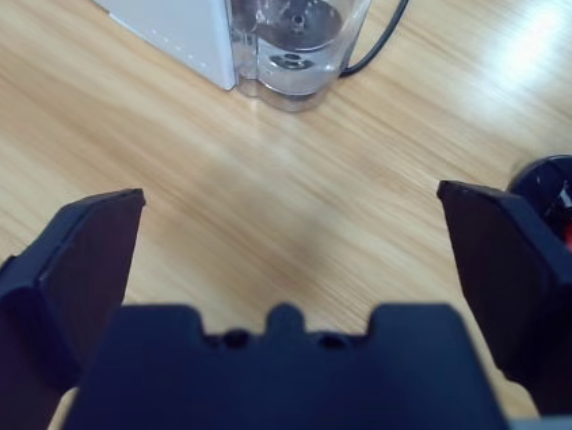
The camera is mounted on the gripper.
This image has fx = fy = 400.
(1) dist point (403,231) to point (537,102)?
a: 16.9 cm
b: 9.2 cm
c: 31.1 cm
Solution: a
(2) distance from camera to point (84,96)?
a: 48.6 cm
b: 32.0 cm
Solution: b
(3) Looking at this photo, is point (446,46) or point (172,206) farther from where the picture was taken?
a: point (446,46)
b: point (172,206)
Solution: a
(4) How far is point (403,231) from where the picture was taken?
a: 126.9 cm
b: 15.1 cm
c: 30.7 cm
d: 62.4 cm
Solution: c
(5) What's the as-the-crow-flies distance from point (121,130) to point (278,111)?
a: 12.5 cm
b: 8.1 cm
c: 5.3 cm
d: 3.5 cm
Solution: a
(6) In this picture, how far from the camera is point (278,111)?
a: 22.8 cm
b: 32.6 cm
Solution: b
(7) is point (537,102) closer than 20 cm to the camera
a: No
b: Yes
Solution: a
